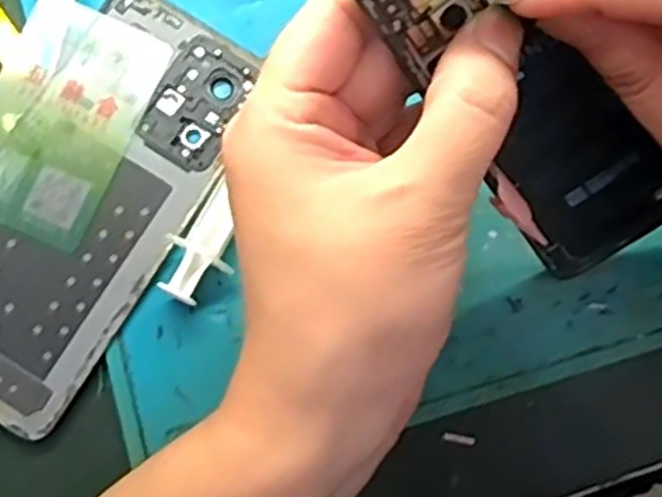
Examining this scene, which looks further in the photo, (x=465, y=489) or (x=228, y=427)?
(x=465, y=489)

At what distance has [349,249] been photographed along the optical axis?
194 millimetres

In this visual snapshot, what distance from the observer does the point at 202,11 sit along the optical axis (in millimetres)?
307

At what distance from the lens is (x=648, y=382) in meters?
0.295

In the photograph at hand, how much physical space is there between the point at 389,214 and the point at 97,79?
0.149 metres

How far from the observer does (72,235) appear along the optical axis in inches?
11.04

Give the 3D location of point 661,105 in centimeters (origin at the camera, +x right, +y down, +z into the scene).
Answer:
(8.7, -3.8, 21.6)

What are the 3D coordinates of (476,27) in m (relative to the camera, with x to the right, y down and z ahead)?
(0.038, -0.058, 0.208)

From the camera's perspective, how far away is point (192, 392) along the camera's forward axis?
0.281 m

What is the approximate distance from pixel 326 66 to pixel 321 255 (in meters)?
0.051

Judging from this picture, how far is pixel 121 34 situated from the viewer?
11.49 inches

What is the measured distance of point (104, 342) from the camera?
0.279 metres

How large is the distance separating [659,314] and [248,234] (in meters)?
0.162

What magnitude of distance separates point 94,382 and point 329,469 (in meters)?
0.115

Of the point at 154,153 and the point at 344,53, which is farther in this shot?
the point at 154,153

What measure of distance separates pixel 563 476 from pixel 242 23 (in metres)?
0.203

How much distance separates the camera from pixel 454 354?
0.937 ft

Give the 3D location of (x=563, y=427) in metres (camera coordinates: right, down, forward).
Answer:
(0.081, 0.062, 0.290)

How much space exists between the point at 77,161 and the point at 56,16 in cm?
5.8

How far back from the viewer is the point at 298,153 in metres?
0.202

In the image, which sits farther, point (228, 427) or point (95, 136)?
point (95, 136)
